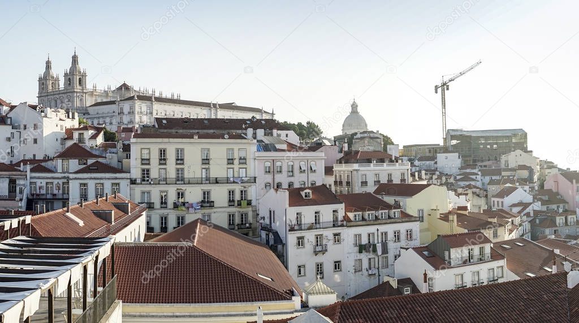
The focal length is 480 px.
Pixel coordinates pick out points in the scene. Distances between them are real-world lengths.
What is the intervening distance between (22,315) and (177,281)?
45.0 feet

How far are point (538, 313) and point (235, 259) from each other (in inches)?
527

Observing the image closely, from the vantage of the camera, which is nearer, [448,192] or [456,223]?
[456,223]

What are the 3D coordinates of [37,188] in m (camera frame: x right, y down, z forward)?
(-25.14, 2.71, 48.12)

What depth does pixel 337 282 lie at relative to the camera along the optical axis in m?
39.3

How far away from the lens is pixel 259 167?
48000mm

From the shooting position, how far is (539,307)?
1748cm

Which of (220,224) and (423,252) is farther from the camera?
(220,224)

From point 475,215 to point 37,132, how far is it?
63424 mm

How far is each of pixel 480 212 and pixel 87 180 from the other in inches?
1976

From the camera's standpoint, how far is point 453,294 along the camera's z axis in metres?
18.3

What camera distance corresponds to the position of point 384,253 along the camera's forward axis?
40.8 meters

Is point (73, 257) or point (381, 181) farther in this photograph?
point (381, 181)

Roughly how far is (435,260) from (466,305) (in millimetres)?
17284

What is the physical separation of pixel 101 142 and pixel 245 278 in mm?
51777

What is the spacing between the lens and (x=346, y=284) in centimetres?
3950

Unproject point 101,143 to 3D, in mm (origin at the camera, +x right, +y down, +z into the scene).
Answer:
(-24844, -2391, 63719)

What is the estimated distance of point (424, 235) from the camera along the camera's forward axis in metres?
46.7

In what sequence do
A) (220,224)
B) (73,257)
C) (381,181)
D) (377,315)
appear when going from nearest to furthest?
1. (73,257)
2. (377,315)
3. (220,224)
4. (381,181)

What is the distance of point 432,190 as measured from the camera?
47750 mm

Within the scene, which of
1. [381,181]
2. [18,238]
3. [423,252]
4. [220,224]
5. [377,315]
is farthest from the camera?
[381,181]

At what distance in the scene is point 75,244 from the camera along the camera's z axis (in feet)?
29.9

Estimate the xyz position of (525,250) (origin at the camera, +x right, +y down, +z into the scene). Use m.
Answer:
(20.18, 7.59, 41.22)
